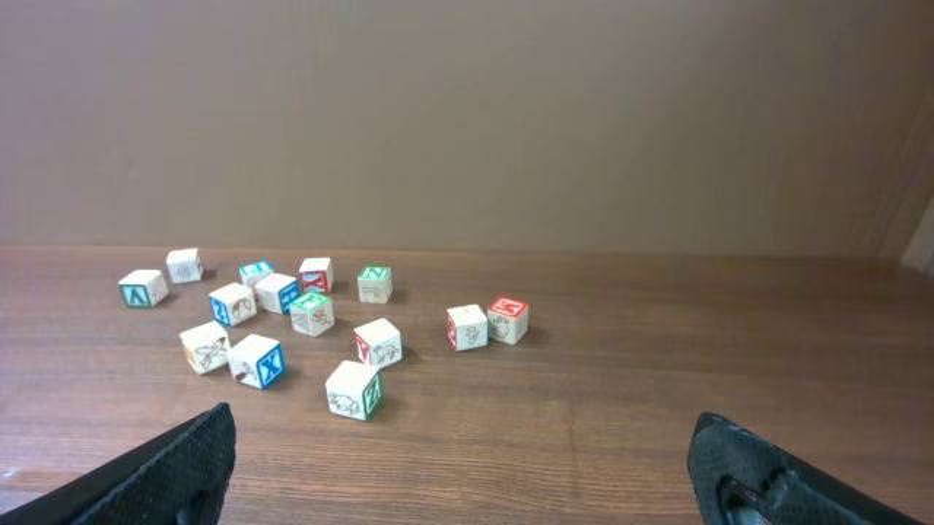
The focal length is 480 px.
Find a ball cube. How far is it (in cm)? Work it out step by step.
Pixel: (143, 290)
Edge pixels: (143, 270), (143, 306)
Apparent size = 306 - 270 = 36 px
Physical size ~ 3.9 cm
Distance from the camera = focal length * physical size / apparent size = 480 * 3.9 / 36 = 52.0 cm
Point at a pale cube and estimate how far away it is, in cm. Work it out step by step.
Pixel: (206, 341)
Edge pixels: (199, 325), (214, 368)
Apparent size = sqrt((214 - 199)**2 + (368 - 325)**2) = 46 px
Physical size ~ 3.9 cm
Distance from the camera = focal length * physical size / apparent size = 480 * 3.9 / 46 = 40.7 cm
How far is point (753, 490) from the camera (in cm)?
7.5
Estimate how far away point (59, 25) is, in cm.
53.6
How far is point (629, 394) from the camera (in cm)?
37.8
